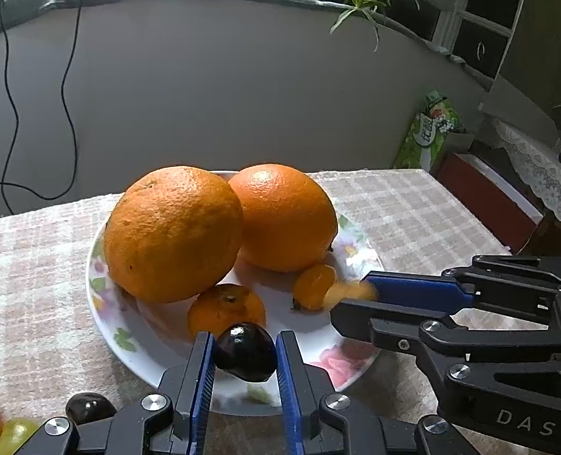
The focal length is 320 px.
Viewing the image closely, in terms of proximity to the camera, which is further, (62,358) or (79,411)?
(62,358)

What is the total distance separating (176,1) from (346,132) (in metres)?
0.477

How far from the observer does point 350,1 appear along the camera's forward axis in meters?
0.509

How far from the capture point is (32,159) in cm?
39.6

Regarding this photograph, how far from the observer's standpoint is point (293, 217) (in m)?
0.178

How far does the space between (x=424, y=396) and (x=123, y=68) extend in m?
0.533

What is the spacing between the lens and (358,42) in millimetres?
580

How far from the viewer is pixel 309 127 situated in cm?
67.2

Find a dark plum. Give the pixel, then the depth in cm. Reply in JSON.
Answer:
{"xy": [89, 407], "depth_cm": 10.5}

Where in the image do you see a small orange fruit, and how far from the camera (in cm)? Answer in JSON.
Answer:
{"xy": [312, 284], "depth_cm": 18.6}

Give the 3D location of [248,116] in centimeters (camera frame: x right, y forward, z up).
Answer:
(-5.7, 58.3, 20.9)

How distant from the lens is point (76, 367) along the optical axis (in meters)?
0.134

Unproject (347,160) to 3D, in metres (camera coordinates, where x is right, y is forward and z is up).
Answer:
(0.170, 0.800, 0.171)

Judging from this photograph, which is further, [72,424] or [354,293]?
[354,293]

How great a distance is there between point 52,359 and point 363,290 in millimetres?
170

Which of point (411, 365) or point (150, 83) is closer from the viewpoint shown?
point (411, 365)

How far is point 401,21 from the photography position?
146.0 centimetres

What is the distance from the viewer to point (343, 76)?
624mm

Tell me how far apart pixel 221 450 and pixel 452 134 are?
870mm

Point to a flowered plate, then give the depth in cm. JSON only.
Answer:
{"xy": [146, 334], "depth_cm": 14.0}

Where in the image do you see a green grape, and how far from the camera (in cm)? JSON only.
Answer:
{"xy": [11, 438], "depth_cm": 7.6}
